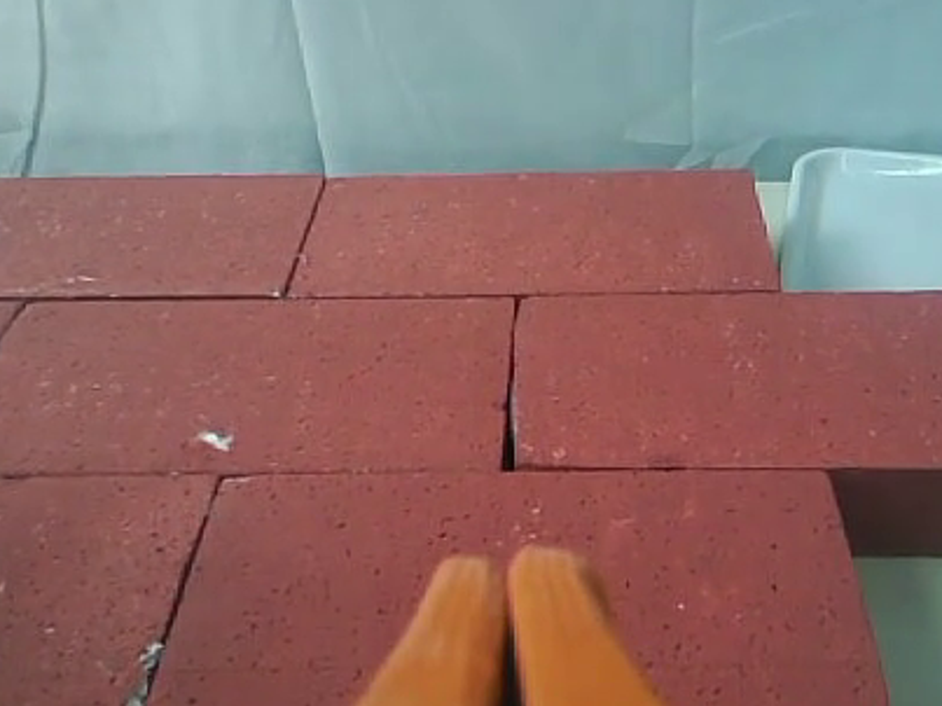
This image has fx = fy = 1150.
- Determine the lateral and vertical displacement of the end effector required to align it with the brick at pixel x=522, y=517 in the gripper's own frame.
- 5 mm right / 143 mm down
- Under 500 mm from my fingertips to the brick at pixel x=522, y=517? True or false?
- True
